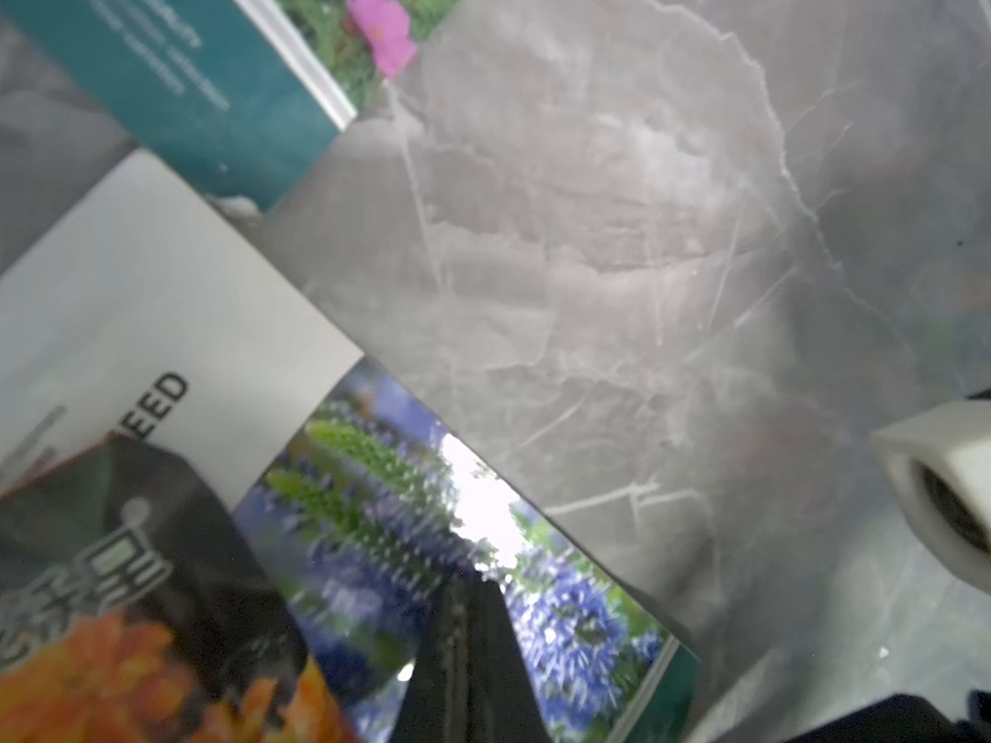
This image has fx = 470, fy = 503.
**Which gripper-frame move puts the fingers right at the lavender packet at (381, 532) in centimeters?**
Left by 1.7 cm, then up by 2.3 cm, then back by 0.4 cm

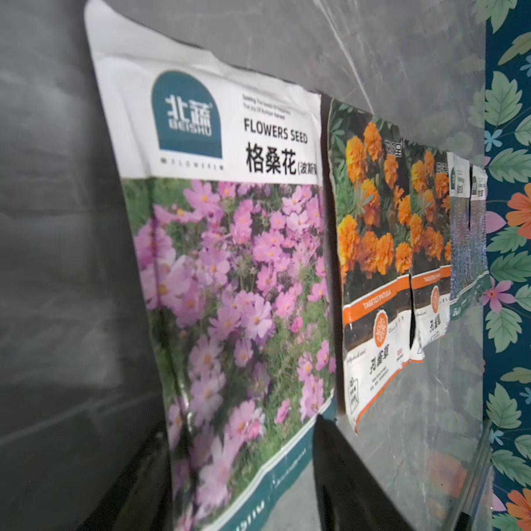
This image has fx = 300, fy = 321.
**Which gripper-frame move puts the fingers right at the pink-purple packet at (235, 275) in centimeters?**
Left by 0.6 cm, then up by 3.5 cm, then forward by 3.5 cm

